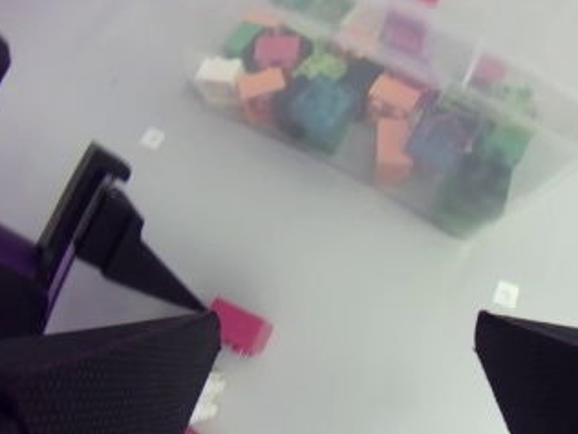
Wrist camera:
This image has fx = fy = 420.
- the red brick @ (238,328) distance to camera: 0.224 m
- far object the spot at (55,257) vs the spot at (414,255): the spot at (414,255)
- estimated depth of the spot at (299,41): 0.165 m
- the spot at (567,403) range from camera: 0.055 m
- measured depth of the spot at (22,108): 0.356 m
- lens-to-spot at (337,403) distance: 0.231 m
